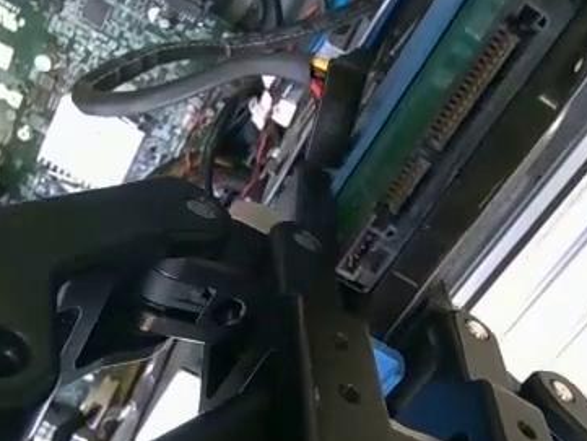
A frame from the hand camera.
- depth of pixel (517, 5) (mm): 113
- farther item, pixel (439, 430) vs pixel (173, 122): pixel (173, 122)
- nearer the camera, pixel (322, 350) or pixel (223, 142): pixel (322, 350)
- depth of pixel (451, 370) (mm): 114
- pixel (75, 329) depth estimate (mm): 105
